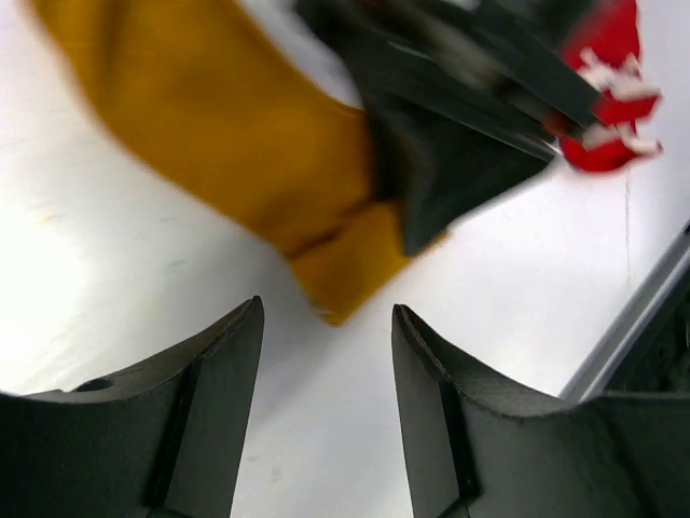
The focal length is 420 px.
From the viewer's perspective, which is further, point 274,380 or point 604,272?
point 604,272

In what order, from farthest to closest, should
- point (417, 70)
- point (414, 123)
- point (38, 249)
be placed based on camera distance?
point (38, 249)
point (414, 123)
point (417, 70)

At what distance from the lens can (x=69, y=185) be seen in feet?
0.541

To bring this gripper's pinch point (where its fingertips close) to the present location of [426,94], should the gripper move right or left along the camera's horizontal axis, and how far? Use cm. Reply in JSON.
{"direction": "right", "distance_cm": 2.6}

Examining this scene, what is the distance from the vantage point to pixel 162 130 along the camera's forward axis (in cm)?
17.9

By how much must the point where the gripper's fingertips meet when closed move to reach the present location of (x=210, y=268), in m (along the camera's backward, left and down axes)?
(-0.038, 0.053, -0.015)

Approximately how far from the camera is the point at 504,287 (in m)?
0.262

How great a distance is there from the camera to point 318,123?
0.203 m

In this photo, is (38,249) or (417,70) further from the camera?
(38,249)

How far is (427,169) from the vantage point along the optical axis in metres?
0.142

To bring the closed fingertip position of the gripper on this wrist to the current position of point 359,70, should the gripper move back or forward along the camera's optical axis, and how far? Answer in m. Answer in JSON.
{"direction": "back", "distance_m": 0.038}

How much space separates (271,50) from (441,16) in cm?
12.7

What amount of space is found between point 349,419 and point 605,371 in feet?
0.660

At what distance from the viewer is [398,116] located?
0.378 ft

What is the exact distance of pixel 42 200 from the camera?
6.34 inches

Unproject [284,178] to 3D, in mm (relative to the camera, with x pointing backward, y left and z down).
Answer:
(-198, 28, -39)

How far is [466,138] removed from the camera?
138 millimetres

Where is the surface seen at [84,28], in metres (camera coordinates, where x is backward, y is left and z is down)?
(-0.167, 0.104, -0.093)

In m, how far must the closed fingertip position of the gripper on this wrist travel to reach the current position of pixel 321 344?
0.064

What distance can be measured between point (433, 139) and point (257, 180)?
0.094 m

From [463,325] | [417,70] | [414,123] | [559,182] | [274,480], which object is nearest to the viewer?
[417,70]

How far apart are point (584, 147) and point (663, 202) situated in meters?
0.110

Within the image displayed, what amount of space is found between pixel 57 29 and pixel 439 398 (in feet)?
0.637

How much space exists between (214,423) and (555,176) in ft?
0.894

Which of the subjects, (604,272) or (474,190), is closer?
(474,190)

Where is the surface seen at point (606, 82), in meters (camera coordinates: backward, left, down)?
(-0.291, -0.183, -0.125)

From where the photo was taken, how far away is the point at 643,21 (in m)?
0.328
